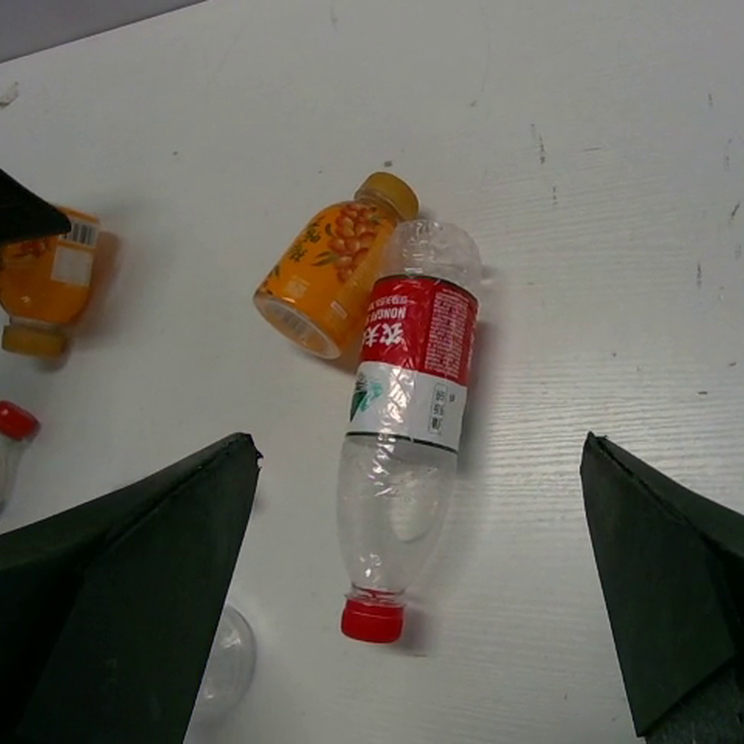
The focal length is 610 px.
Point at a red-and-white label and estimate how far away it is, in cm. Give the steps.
Pixel: (409, 394)
Edge pixels: (403, 437), (428, 278)
Apparent size = √((428 − 403)² + (437 − 278)²) = 161 px
Real size ≈ 8.8 cm
Distance from the camera = focal length × real size ÷ apparent size = 610 × 8.8 ÷ 161 = 33.3 cm
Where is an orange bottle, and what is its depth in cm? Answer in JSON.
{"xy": [313, 295], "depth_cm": 34.3}
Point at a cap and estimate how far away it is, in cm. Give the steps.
Pixel: (372, 623)
Edge pixels: (341, 618), (401, 626)
Apparent size = √((401 − 341)² + (626 − 618)²) = 61 px
Real size ≈ 3.1 cm
Distance from the camera = focal length × real size ÷ apparent size = 610 × 3.1 ÷ 61 = 31.0 cm
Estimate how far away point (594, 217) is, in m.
0.375
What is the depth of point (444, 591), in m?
0.341
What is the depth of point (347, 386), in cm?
39.9
